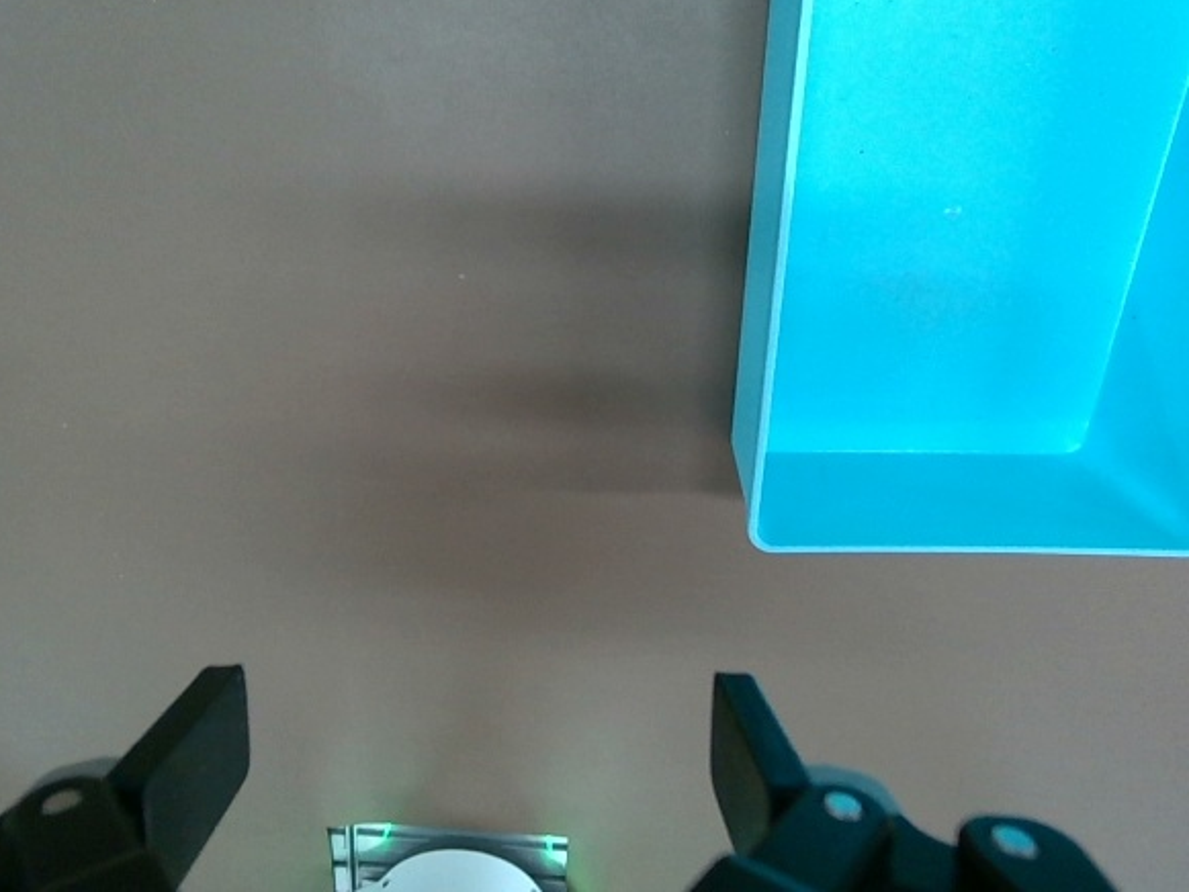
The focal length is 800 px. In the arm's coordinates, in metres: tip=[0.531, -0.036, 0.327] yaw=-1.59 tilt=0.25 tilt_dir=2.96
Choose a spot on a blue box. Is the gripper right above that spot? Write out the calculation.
Blue box: at (964, 350)
Where the gripper would land: (537, 306)
Offset right in the image ≈ 0.260 m
Offset up in the image ≈ -0.027 m
Image right, in the arm's axes = (cos(yaw), sin(yaw)) = (cos(-1.59), sin(-1.59)) = (-0.019, -1.000)
Image up, in the arm's axes = (-sin(yaw), cos(yaw)) = (1.000, -0.019)
Move = offset right × image right + offset up × image up = 0.260 × (-0.019, -1.000) + (-0.027) × (1.000, -0.019) = (-0.032, -0.259) m
New position = tip + move = (0.531, -0.036) + (-0.032, -0.259) = (0.499, -0.295) m
Distance to move = √((-0.032)² + (-0.259)²) = 0.261 m
Lined up (within 0.02 m)? 0.261 ≥ 0.02, so no
